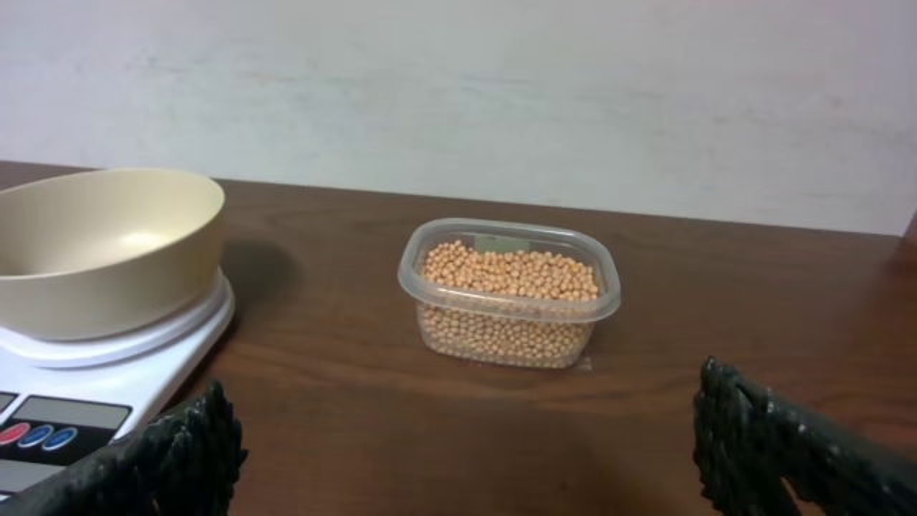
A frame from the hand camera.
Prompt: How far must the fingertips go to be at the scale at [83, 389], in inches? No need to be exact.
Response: 12 inches

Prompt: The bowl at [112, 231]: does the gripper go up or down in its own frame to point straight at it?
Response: Down

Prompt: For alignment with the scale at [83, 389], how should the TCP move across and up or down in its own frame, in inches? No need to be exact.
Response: Left by 9 inches, down by 5 inches

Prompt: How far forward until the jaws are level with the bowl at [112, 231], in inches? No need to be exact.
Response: 11 inches

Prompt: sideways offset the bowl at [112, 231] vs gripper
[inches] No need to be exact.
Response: Left by 11 inches

